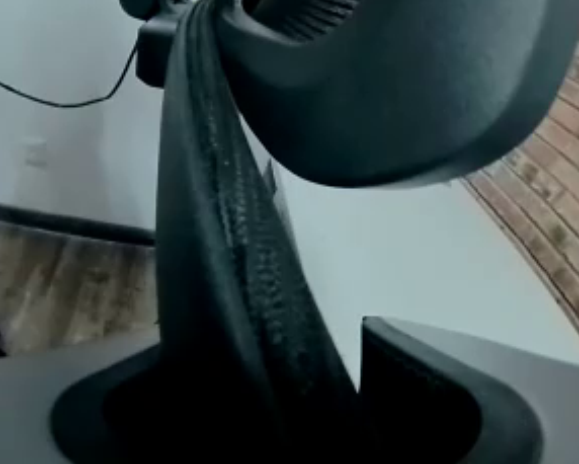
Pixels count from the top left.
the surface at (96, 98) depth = 749 mm
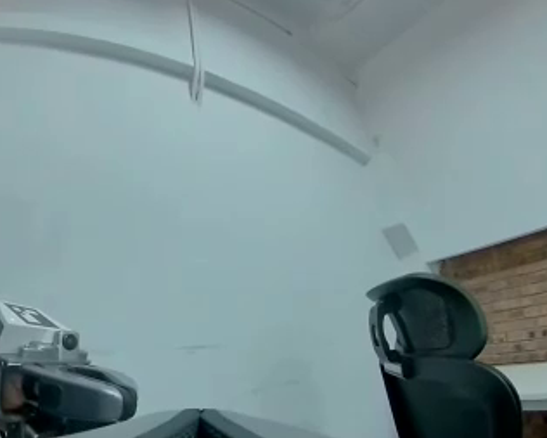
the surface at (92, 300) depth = 536 mm
